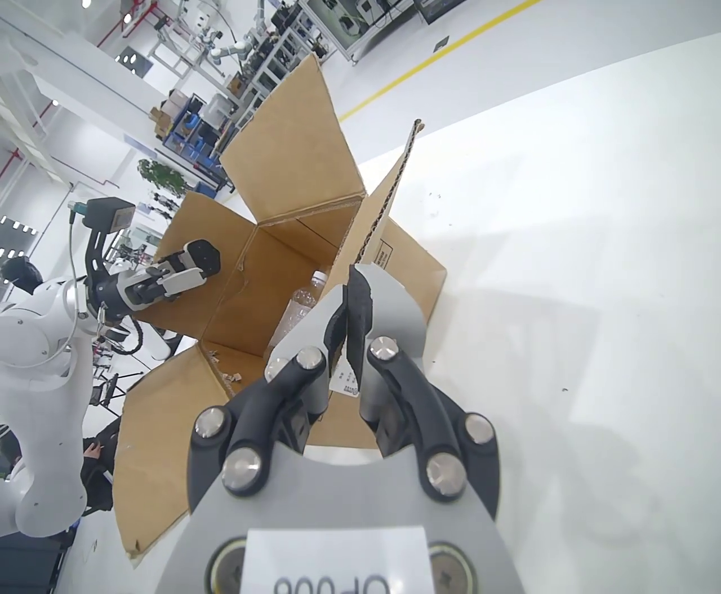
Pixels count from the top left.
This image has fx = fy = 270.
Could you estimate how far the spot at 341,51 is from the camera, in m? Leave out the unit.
2.99
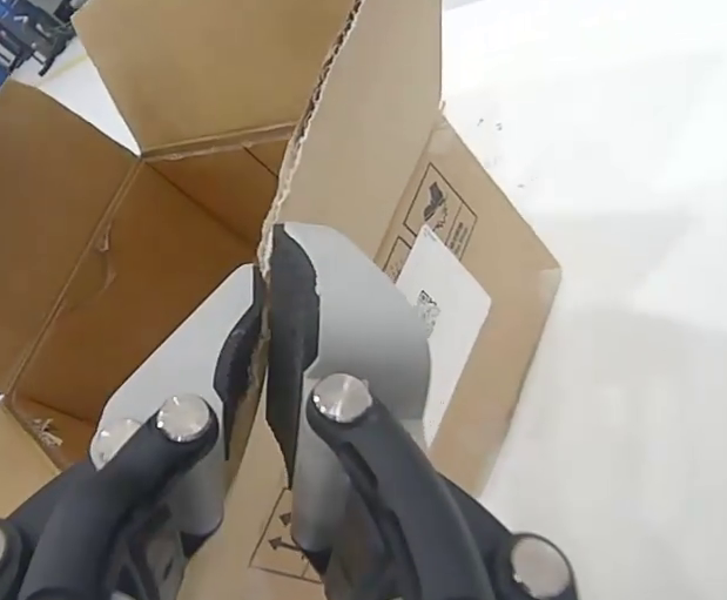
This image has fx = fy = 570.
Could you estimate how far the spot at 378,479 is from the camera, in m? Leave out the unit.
0.08
